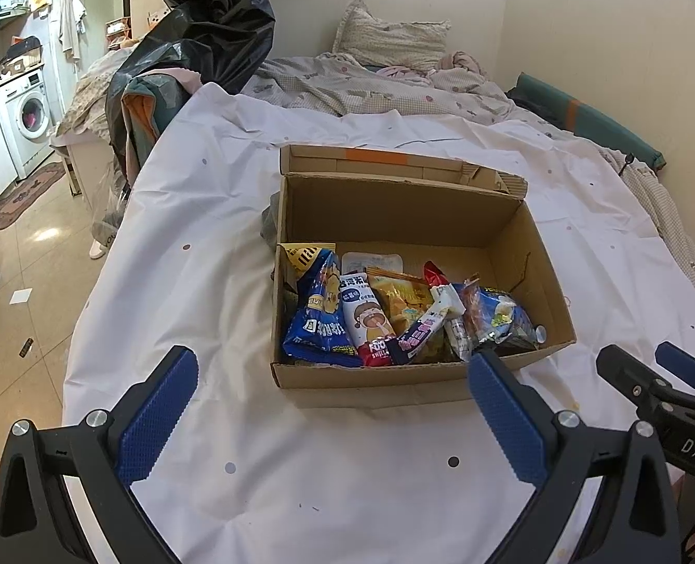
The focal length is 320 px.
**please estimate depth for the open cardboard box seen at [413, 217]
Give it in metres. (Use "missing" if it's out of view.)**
About 0.354 m.

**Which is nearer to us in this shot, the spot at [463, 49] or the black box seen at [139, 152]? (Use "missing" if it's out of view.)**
missing

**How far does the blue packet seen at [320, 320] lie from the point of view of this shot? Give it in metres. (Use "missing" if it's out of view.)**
0.222 m.

